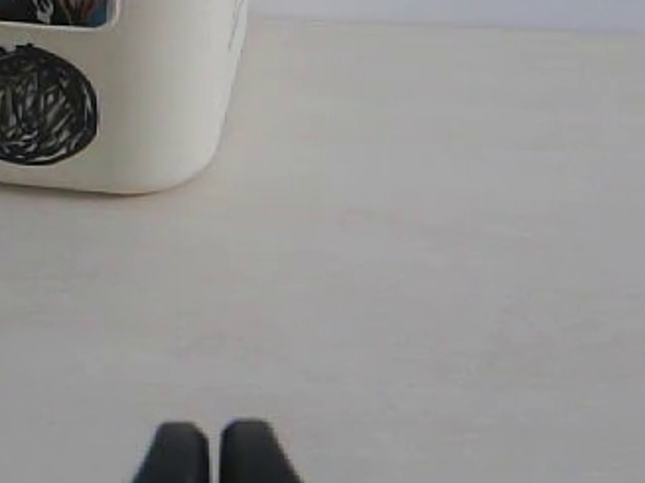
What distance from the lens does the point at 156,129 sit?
1.481ft

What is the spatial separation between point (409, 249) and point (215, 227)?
0.09 meters

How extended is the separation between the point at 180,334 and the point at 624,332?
0.613ft

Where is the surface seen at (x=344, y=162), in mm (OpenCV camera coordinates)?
(11, -42, 521)

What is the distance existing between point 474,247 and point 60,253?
7.62 inches

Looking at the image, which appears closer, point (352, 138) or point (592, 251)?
point (592, 251)

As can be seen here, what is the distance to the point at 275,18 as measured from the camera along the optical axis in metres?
0.67

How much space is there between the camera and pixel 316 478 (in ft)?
1.14

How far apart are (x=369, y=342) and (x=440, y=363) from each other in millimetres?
30

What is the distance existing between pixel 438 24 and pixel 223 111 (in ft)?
0.72

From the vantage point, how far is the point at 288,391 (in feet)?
1.25

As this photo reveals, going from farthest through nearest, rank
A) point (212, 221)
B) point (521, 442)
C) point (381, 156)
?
point (381, 156) → point (212, 221) → point (521, 442)

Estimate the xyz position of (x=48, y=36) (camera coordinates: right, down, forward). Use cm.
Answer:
(-11.9, -9.0, 41.4)

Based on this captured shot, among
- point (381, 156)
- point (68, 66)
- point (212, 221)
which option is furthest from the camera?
point (381, 156)

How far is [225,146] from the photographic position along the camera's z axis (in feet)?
1.72

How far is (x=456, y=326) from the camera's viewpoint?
0.42 metres

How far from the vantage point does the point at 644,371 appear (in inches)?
16.07

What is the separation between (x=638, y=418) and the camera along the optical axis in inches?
15.20

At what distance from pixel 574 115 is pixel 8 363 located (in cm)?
36.2

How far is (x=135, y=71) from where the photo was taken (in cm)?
42.6

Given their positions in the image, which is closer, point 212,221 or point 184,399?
point 184,399

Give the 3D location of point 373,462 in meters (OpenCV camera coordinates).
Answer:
(0.018, 0.079, 0.354)

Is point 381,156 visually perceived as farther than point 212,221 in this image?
Yes
